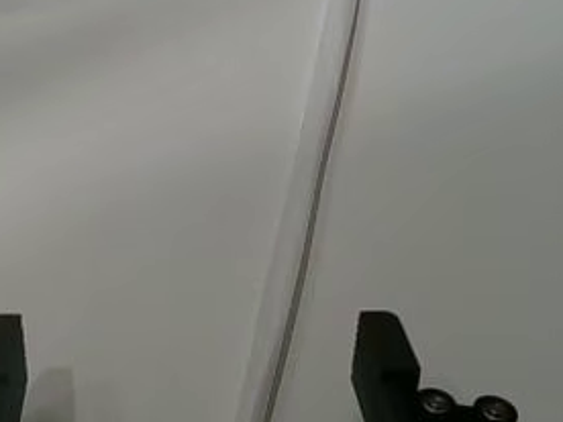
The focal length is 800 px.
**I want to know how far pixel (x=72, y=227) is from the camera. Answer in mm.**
214 mm

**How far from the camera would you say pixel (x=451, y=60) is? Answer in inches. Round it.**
10 in

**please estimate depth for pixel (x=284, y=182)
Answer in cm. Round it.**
23 cm

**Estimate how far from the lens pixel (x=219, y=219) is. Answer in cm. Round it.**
22 cm

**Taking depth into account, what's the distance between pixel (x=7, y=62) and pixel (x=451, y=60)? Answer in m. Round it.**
0.14 m

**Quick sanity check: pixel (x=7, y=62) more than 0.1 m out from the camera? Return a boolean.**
true

